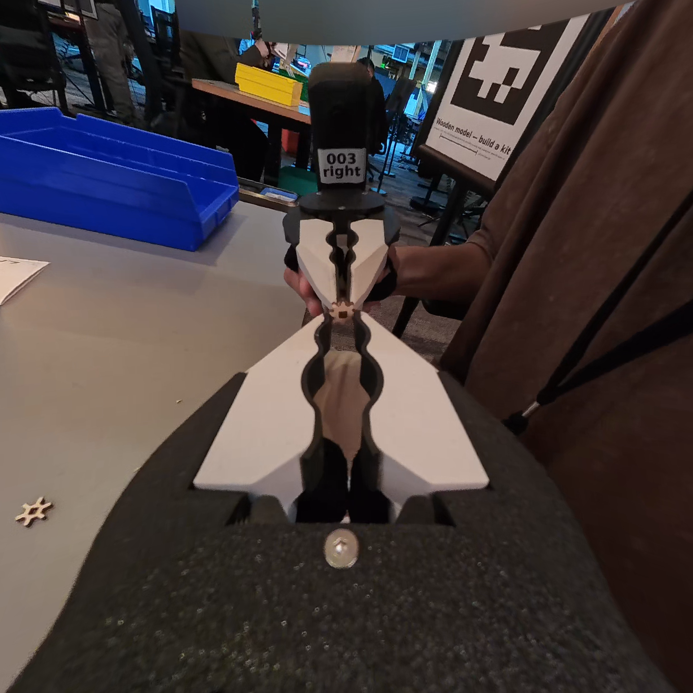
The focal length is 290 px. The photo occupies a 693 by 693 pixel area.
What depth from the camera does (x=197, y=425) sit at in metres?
0.077

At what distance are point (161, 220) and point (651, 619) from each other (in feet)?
1.934

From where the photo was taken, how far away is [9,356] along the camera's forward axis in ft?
0.819

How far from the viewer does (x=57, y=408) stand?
0.228m

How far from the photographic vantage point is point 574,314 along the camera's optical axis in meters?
0.223

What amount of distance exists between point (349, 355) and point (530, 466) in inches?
11.74

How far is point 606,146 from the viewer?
211 millimetres

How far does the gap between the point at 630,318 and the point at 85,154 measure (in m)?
0.791

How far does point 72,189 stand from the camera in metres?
0.377

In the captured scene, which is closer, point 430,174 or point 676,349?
point 676,349

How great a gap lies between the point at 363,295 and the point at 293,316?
233 millimetres

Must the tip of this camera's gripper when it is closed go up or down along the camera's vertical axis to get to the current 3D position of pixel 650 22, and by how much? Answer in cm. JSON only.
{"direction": "up", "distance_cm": 21.6}

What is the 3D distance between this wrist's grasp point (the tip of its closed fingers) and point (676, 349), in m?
0.188

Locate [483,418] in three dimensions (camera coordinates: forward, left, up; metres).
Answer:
(0.080, -0.037, -0.020)

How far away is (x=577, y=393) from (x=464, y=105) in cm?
50.7

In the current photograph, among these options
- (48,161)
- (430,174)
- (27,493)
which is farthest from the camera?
(430,174)

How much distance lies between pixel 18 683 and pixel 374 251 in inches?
7.58

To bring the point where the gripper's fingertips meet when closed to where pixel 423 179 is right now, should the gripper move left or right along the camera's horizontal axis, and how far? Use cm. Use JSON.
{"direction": "right", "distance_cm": 130.3}

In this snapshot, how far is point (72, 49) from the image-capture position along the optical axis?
12.250 ft

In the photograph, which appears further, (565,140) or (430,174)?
(430,174)

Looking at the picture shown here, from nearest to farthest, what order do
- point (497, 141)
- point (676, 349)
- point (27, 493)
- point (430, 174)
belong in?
point (676, 349), point (27, 493), point (497, 141), point (430, 174)

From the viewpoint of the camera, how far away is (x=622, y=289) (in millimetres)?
191

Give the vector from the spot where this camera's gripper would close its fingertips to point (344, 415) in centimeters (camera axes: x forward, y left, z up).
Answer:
(13.8, 0.2, -8.3)

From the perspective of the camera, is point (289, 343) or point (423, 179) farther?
point (423, 179)

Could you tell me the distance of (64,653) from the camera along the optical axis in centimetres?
4.2

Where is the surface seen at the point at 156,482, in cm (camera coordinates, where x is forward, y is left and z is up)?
(6.4, 4.2, -3.0)

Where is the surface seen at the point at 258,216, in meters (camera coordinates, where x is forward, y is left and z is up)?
(0.609, 0.184, 0.272)
